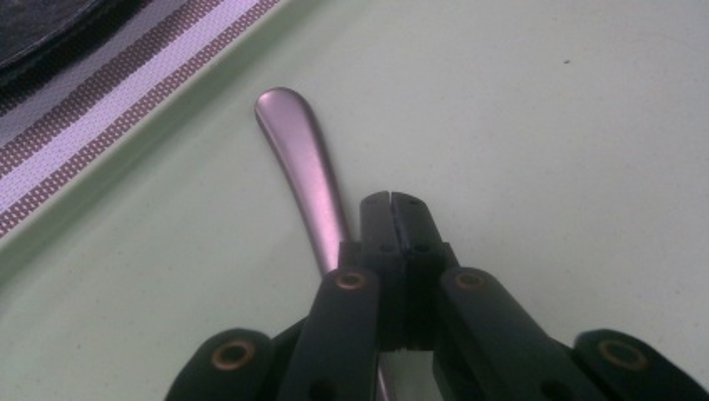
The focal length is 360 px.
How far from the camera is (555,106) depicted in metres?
0.132

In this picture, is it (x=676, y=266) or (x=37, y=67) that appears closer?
(x=676, y=266)

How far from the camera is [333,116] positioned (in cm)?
13.0

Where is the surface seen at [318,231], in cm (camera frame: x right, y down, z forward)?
(-1.1, 1.0, 11.4)

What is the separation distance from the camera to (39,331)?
107 millimetres

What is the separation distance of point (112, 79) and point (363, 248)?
125 mm

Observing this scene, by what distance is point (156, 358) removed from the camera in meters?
0.105

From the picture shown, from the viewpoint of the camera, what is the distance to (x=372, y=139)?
127 millimetres

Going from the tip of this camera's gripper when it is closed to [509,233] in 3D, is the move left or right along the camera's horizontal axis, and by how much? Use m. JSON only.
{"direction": "right", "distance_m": 0.040}

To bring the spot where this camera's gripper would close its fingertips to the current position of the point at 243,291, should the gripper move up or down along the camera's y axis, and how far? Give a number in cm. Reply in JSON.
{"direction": "down", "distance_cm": 2.0}

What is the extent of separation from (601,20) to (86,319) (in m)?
0.213

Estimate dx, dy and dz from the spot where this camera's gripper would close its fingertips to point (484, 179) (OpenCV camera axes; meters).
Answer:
(0.034, -0.015, 0.009)

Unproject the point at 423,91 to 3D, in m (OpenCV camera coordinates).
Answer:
(0.025, -0.040, 0.133)

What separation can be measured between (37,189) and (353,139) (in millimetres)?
111

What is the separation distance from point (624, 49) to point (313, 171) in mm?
130

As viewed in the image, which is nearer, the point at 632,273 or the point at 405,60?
the point at 632,273

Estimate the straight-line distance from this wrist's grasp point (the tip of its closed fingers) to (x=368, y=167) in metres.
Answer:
0.022

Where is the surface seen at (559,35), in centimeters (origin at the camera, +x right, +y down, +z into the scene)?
(8.1, -6.5, 14.2)

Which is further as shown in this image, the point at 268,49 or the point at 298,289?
the point at 268,49

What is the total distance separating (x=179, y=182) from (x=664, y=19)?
197 millimetres

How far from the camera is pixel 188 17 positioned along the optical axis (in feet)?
0.484

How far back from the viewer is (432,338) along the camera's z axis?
0.078 m

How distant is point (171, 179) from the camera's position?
0.400 ft

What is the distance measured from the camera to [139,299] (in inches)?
4.34
